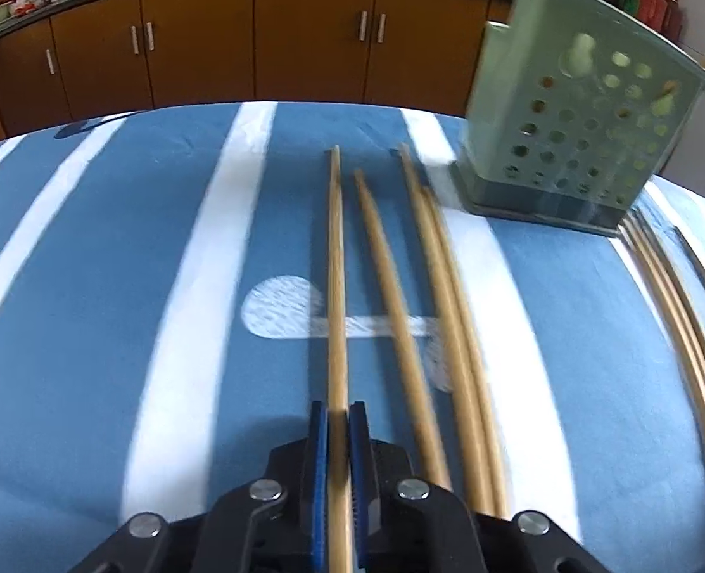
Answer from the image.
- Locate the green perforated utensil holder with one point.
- (580, 116)
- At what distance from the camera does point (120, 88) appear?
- 43.6 inches
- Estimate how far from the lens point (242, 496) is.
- 2.8 inches
